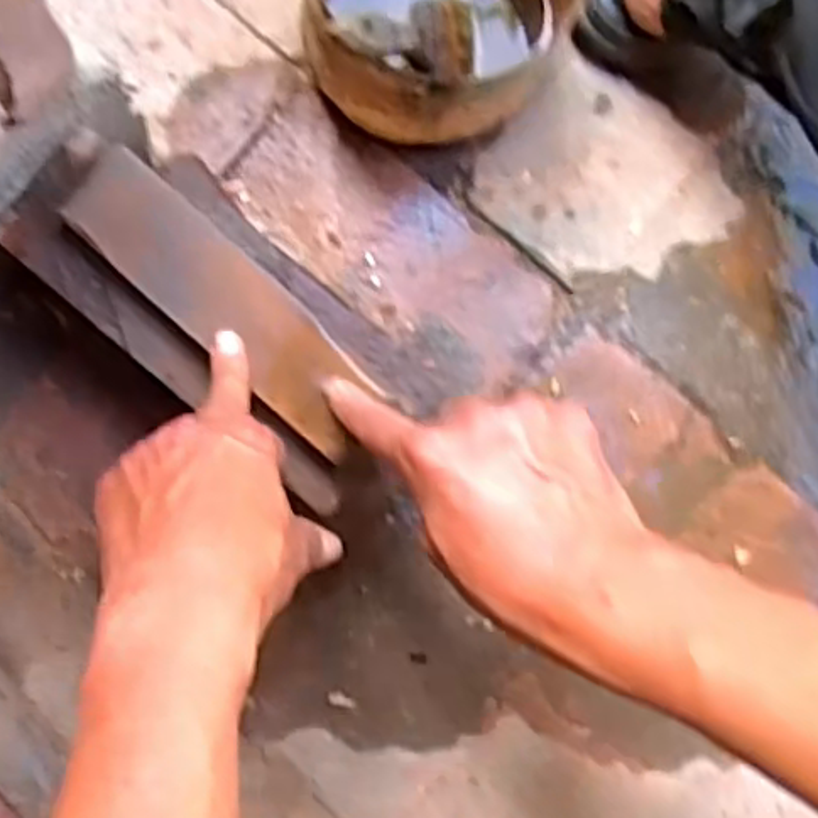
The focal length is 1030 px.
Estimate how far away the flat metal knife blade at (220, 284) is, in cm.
52.9
